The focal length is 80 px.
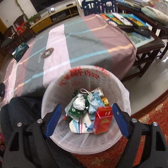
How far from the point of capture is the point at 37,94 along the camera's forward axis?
31.6 centimetres

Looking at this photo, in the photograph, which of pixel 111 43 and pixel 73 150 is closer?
pixel 73 150

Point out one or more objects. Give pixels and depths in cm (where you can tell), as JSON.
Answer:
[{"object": "red cigarette pack", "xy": [103, 120]}, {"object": "red-gold cushioned seat", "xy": [166, 116]}, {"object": "white waste basket", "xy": [83, 72], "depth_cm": 27.8}, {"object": "crumpled white tissue", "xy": [80, 103], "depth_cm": 25.9}]

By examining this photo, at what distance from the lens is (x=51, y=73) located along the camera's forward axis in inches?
12.09

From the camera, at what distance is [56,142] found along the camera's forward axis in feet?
0.609

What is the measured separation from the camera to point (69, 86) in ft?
1.043

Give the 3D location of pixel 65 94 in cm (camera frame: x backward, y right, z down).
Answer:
(-33.0, -7.7, 4.4)

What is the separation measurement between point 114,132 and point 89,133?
110mm

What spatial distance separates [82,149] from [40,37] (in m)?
0.754

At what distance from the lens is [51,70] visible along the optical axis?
312mm

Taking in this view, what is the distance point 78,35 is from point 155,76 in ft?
2.814

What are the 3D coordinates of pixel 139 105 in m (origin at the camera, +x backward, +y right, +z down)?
(-0.561, 0.488, 0.187)

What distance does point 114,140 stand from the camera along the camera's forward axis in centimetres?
15.6

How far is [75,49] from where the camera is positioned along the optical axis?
329 mm

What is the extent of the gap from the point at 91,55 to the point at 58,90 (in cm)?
18.2

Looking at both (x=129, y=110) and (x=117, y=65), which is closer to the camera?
(x=129, y=110)

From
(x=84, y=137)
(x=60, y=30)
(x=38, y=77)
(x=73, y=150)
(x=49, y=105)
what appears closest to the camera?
(x=73, y=150)

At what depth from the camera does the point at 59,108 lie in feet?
0.363
